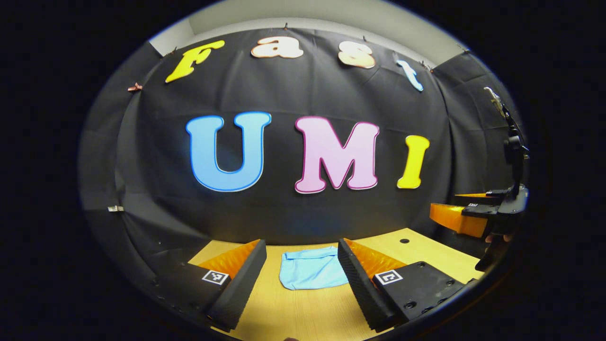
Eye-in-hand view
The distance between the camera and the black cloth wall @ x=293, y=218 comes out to 22.9 inches.
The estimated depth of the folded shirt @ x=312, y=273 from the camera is 17.3 inches.
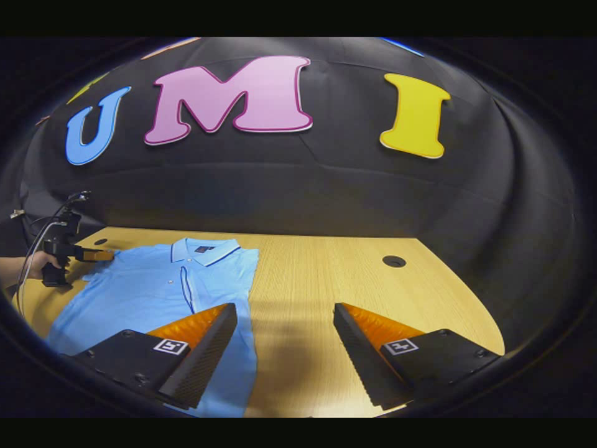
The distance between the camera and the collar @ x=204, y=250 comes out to 16.3 inches.
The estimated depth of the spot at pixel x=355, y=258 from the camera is 16.3 inches.
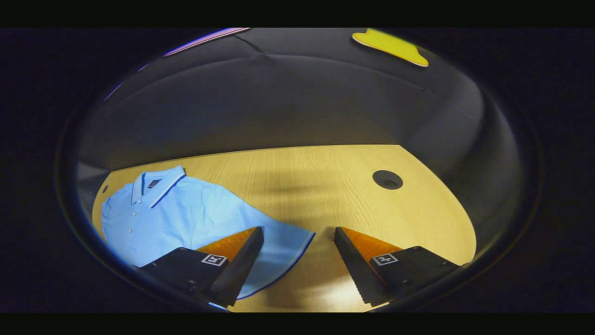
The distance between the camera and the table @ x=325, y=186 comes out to 8.1 inches.
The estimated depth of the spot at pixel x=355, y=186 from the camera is 7.9 inches.
